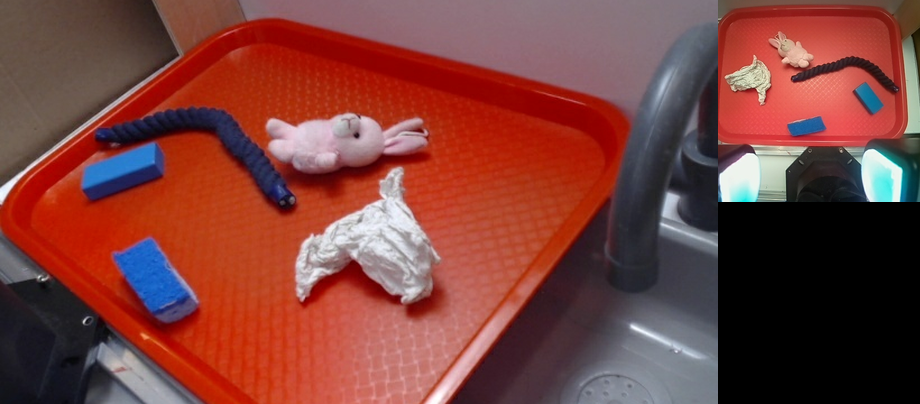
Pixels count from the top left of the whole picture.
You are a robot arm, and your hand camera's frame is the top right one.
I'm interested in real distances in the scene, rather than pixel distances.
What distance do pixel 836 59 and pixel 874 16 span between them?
0.157 metres

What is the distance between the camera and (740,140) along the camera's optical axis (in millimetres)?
294

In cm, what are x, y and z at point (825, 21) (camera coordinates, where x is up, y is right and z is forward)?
(20.0, 1.7, 34.7)

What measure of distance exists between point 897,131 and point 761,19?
1.401 ft

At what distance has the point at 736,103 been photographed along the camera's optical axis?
31.1cm

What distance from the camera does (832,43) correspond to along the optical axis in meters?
0.342

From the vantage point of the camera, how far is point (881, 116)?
1.092 feet

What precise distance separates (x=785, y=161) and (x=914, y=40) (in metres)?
0.437

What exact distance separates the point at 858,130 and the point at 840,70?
14.8 centimetres

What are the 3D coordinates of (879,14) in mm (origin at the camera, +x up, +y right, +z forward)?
(218, 155, 349)

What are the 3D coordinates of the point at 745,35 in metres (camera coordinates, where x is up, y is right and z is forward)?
(0.166, -0.184, 0.329)

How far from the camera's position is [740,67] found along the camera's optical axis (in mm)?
320

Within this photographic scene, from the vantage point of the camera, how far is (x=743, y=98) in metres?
0.313

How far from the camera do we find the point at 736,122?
307 millimetres

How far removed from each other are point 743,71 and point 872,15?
347 millimetres

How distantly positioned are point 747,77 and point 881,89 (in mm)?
315

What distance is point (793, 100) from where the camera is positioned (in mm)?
322

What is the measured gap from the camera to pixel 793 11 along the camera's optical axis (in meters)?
0.335
